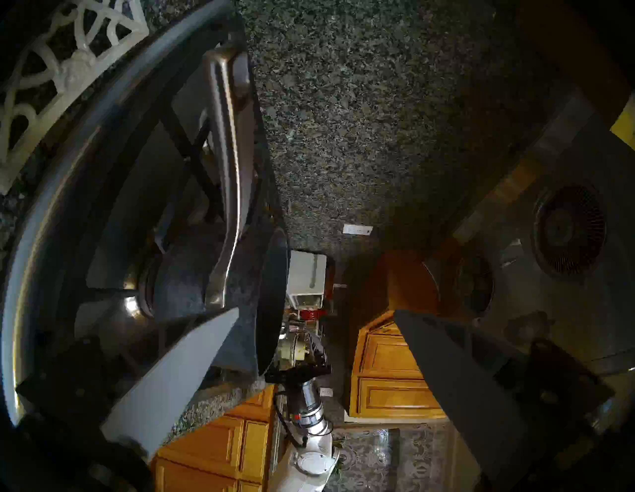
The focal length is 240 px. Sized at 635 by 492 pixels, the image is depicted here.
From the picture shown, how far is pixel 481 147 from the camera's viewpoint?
52.9cm

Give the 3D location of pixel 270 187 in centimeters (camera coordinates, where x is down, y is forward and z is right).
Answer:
(-15.3, 61.0, -11.8)

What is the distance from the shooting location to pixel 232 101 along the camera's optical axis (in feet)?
0.290

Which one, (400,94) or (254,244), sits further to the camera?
(400,94)

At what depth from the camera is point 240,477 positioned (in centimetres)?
119.2

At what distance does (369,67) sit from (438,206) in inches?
20.20

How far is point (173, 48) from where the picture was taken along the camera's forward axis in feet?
0.659

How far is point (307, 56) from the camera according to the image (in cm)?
39.5

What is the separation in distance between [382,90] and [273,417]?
1.738 metres

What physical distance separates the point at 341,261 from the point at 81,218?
119.7 cm

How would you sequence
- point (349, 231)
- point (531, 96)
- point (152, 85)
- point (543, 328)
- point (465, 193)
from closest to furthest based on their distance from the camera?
point (152, 85) → point (531, 96) → point (543, 328) → point (465, 193) → point (349, 231)

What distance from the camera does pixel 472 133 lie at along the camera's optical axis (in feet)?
1.634

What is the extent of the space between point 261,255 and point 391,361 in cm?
181.1

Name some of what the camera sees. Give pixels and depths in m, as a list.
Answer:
- handle (226, 172): 0.115 m

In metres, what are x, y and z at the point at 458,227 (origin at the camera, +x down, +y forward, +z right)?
(-0.066, 0.761, 0.467)

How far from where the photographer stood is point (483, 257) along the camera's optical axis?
2.295ft

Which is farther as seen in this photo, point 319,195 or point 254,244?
point 319,195

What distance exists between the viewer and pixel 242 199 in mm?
135
